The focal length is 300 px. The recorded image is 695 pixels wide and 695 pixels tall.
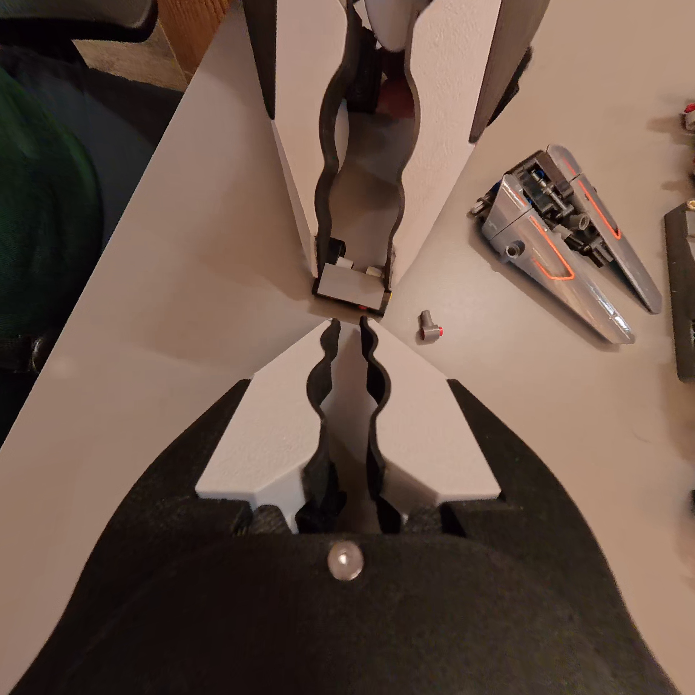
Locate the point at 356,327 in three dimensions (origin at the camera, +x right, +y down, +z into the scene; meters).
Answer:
(0.005, -0.010, 0.161)

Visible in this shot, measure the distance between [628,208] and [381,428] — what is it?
21.7cm

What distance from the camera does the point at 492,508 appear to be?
0.198 feet

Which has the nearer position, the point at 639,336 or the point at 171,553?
the point at 171,553

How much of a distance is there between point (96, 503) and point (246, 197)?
0.568ft

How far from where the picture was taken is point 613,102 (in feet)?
0.66

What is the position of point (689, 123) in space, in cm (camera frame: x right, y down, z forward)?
(21.6, -14.1, 19.1)

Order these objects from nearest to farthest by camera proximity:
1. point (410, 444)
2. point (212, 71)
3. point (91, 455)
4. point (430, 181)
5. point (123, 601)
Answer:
point (123, 601) → point (410, 444) → point (430, 181) → point (91, 455) → point (212, 71)

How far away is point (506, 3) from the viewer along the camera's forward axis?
0.295 feet

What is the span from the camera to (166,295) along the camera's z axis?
164mm

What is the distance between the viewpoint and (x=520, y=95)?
200 millimetres

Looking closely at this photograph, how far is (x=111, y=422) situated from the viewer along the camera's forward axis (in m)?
0.15

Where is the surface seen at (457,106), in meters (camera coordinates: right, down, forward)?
(0.037, -0.082, 0.104)

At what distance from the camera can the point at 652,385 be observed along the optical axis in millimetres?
155

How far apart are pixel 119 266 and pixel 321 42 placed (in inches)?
5.68

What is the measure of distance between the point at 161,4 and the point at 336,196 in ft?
1.92

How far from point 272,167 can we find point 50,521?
0.693 feet

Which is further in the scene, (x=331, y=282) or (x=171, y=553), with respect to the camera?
(x=331, y=282)

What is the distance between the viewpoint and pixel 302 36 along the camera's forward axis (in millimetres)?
104

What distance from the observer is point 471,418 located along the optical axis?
0.08m

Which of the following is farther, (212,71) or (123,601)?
(212,71)

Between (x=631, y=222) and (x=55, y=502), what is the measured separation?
335mm

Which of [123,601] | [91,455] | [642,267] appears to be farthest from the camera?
[642,267]
